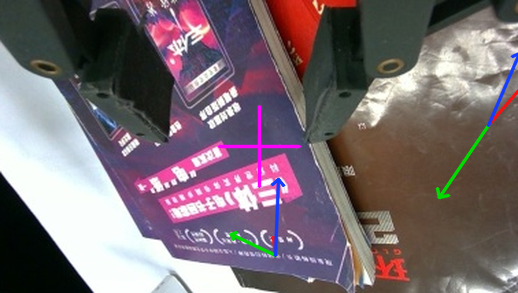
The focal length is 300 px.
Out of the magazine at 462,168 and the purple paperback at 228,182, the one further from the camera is the purple paperback.
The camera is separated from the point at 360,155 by 15 cm.
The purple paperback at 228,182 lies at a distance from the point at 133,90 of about 11 cm.
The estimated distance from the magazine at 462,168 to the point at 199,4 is 13 cm.
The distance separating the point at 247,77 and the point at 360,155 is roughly 7 cm.
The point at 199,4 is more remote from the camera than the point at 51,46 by 7 cm.
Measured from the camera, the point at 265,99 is 13 cm away.
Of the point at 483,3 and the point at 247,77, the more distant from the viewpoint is the point at 247,77.
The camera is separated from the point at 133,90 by 8 cm.
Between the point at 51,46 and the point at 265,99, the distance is 9 cm.
